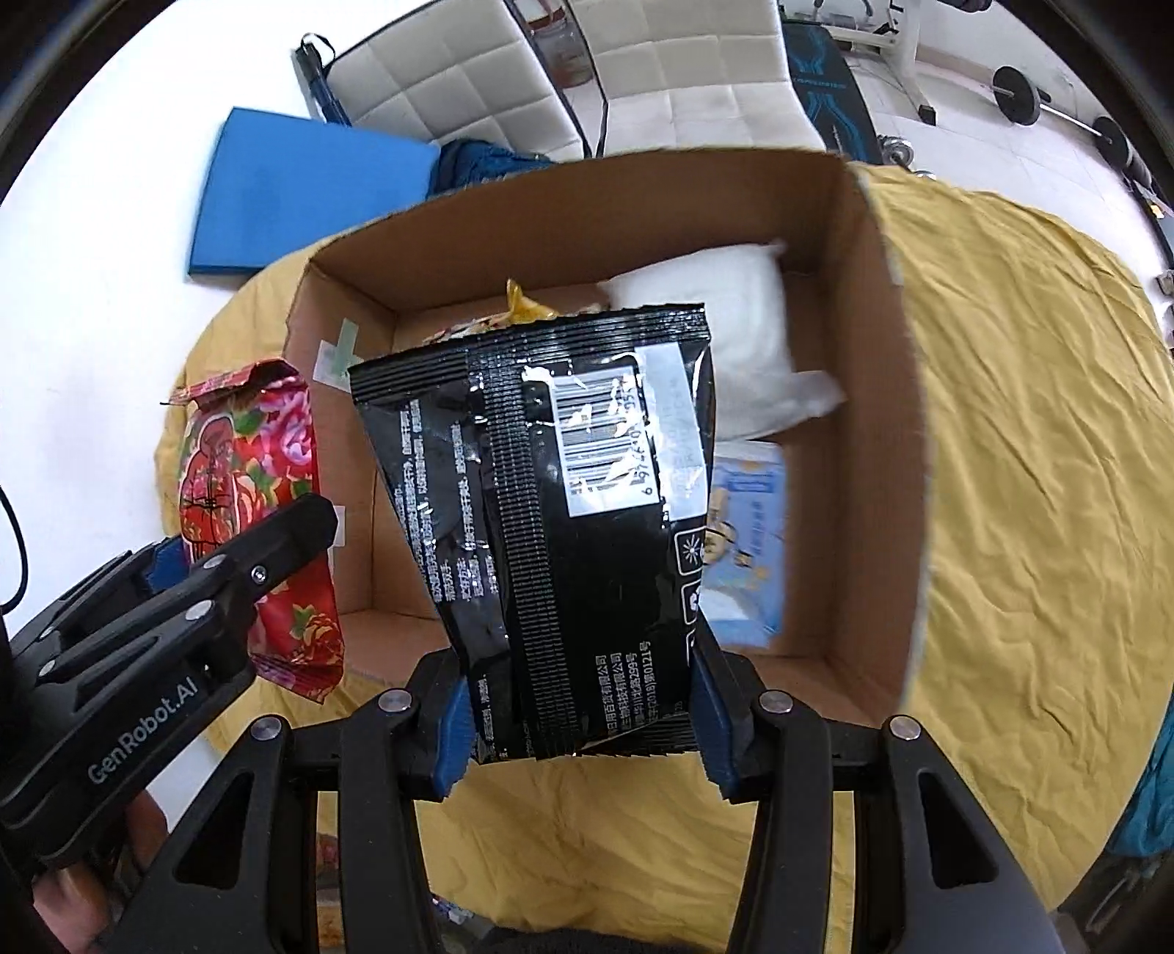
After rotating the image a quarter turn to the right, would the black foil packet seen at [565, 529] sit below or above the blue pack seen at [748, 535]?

Above

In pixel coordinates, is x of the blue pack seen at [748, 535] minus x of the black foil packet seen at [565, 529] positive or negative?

Positive

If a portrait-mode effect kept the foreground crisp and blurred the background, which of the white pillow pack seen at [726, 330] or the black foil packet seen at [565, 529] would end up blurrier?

The white pillow pack

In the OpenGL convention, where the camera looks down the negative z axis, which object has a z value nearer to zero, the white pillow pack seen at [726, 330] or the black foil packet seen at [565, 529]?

The black foil packet

